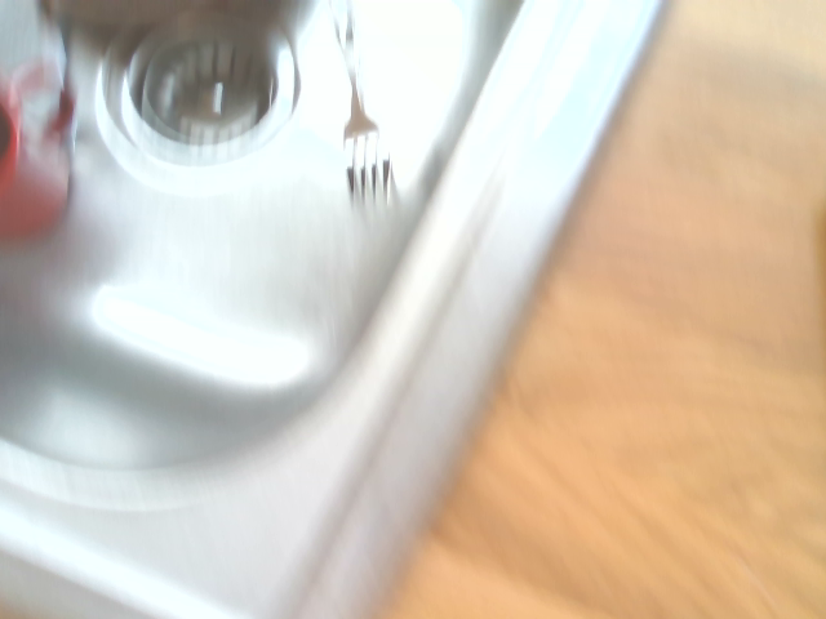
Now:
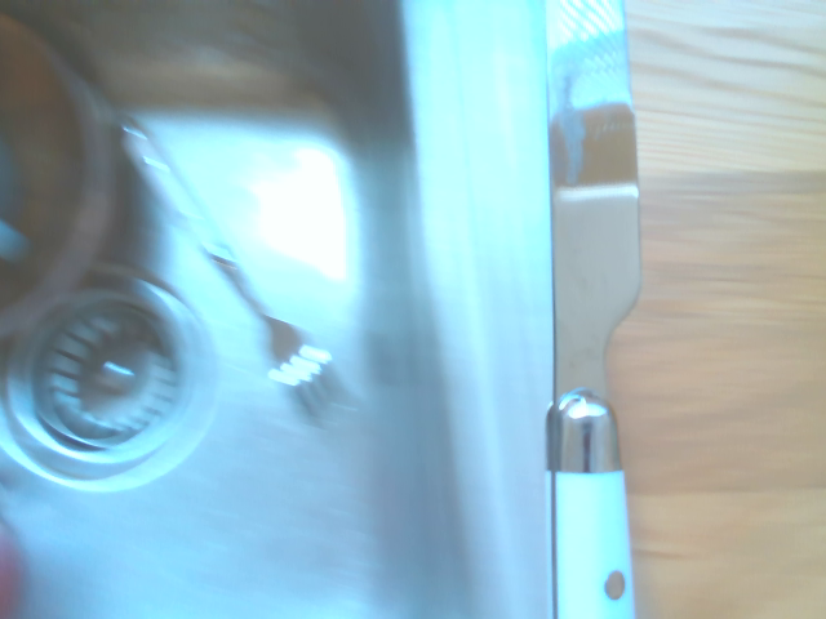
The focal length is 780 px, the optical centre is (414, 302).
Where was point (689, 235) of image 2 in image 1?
[758, 115]
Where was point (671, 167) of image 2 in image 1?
[771, 46]
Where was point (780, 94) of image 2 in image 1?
out of view
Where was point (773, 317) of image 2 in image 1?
[800, 220]
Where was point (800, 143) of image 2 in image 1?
out of view
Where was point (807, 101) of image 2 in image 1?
out of view
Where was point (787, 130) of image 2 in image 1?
out of view
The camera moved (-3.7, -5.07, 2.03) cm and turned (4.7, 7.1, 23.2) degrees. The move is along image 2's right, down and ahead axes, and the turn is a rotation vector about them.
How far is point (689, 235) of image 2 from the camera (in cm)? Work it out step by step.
In image 1: (758, 115)
Lens distortion: small
Corrected for the turn = (758, 115) rotated by (-4.7, -7.1, -23.2) degrees = (563, 92)
Disparity in y = 92 - 235 = -143 px
Pixels from centre = 92 - 302 = -210 px
Depth = (focal length * move down - pixels from centre * move ahead) / disparity = (780 * (-5.07) - (-210) * 2.03) / (-143) = (-3954.6 - (-426.3)) / (-143) = -3528.3 / (-143) = 24.7 cm
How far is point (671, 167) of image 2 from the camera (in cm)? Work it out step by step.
In image 1: (771, 46)
Lens distortion: small
Corrected for the turn = (771, 46) rotated by (-4.7, -7.1, -23.2) degrees = (548, 29)
Disparity in y = 29 - 167 = -138 px
Pixels from centre = 29 - 302 = -273 px
Depth = (focal length * move down - pixels from centre * move ahead) / disparity = (780 * (-5.07) - (-273) * 2.03) / (-138) = (-3954.6 - (-554.19)) / (-138) = -3400.41 / (-138) = 24.6 cm
